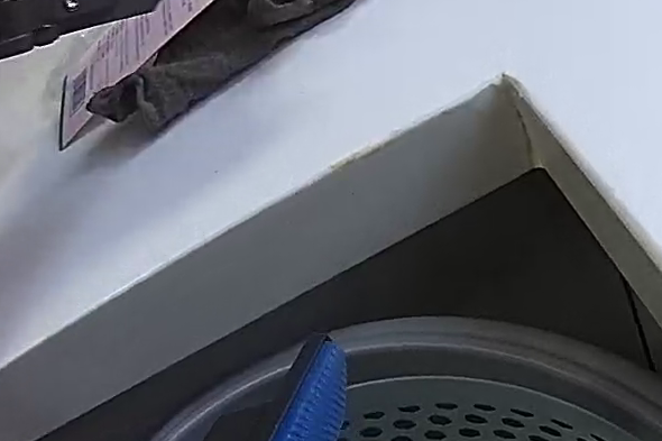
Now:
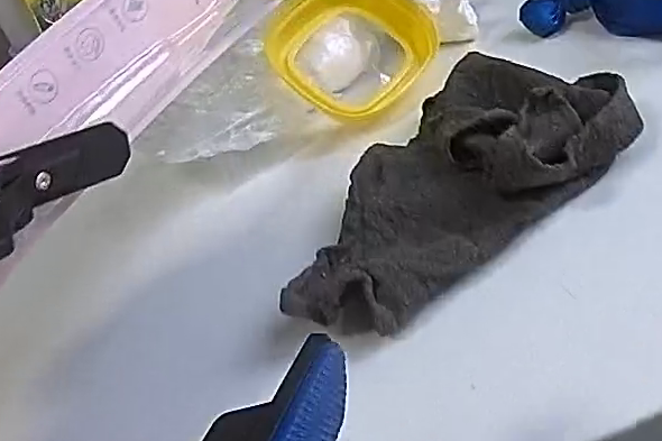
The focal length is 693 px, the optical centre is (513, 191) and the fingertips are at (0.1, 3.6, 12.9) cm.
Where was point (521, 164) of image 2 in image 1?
[262, 6]
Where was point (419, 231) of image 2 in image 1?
[190, 61]
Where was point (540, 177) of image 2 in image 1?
[282, 14]
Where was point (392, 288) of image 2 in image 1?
[158, 90]
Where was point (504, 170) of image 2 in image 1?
[255, 10]
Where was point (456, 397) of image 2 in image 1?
[201, 176]
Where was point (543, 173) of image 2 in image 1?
[280, 11]
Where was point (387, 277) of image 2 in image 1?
[155, 82]
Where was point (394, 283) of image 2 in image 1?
[160, 86]
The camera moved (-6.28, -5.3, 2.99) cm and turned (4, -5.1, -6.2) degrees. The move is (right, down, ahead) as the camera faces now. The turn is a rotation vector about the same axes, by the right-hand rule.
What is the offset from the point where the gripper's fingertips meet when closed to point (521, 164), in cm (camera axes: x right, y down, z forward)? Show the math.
Match in image 1: (262, 6)
Lens distortion: too large to triangulate
Estimated depth: about 21.0 cm
Right of the camera = (x - centre x) * depth / focal length = (521 - 513) * 21.0 / 693 = 0.2 cm
Down from the camera = (y - centre y) * depth / focal length = (164 - 191) * 21.0 / 693 = -0.8 cm
From the fingertips = (right, down, depth) - fingertips = (0.2, -0.8, 21.0) - (0.1, 3.6, 12.9) = (0.1, -4.4, 8.1) cm
Between the fingers? no
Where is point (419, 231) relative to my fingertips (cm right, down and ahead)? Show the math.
Match in image 1: (190, 61)
Lens distortion: too large to triangulate
Estimated depth: about 21.7 cm
Right of the camera = (x - centre x) * depth / focal length = (419 - 513) * 21.7 / 693 = -2.9 cm
Down from the camera = (y - centre y) * depth / focal length = (231 - 191) * 21.7 / 693 = 1.3 cm
From the fingertips = (right, down, depth) - fingertips = (-2.9, 1.3, 21.7) - (0.1, 3.6, 12.9) = (-3.0, -2.3, 8.8) cm
Between the fingers? no
